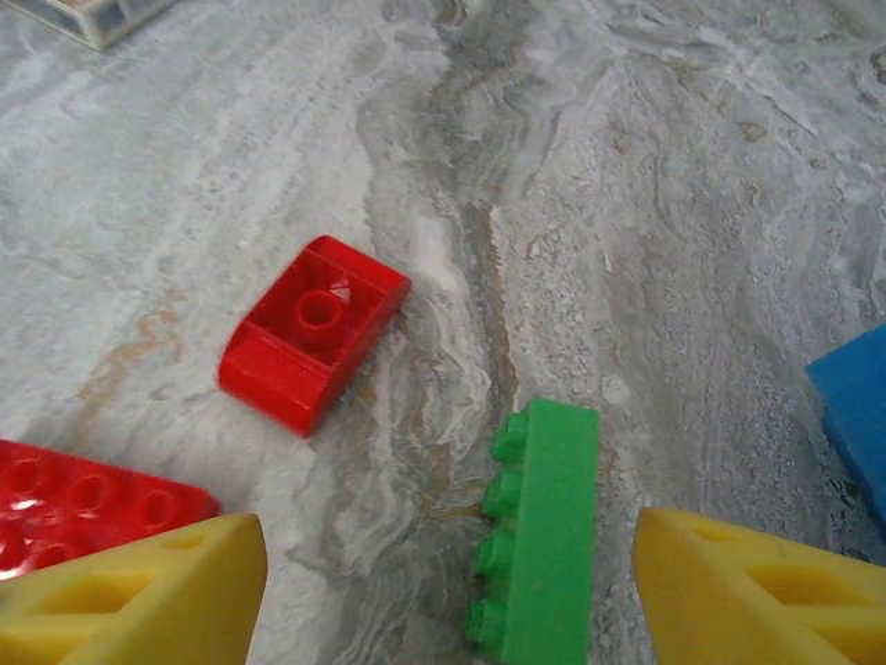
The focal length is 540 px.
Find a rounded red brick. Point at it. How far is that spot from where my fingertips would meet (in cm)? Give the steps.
Where the fingertips would meet: at (451, 538), depth ≈ 9.3 cm
Rounded red brick: at (314, 334), depth ≈ 15.8 cm
Forward = object depth - fingertip depth = 15.8 - 9.3 = 6.5 cm
Right of the fingertips ≈ -3.9 cm
Down from the fingertips ≈ -3.5 cm
Straight-line distance = sqrt(forward^2 + right^2 + down^2) = sqrt(6.5^2 + (-3.9)^2 + (-3.5)^2) = 8.3 cm
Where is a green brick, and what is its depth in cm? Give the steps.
Position in the image: (543, 556)
Edges: (491, 530), (592, 535)
Size in the image = sqrt((592 - 491)^2 + (535 - 530)^2) = 101 px
Physical size ≈ 2.5 cm
Depth = focal length * physical size / size in the image = 540 * 2.5 / 101 = 13.4 cm
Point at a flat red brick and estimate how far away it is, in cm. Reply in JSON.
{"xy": [83, 506], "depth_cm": 13.0}
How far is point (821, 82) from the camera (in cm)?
29.0
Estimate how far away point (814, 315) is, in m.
0.21
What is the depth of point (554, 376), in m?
0.19
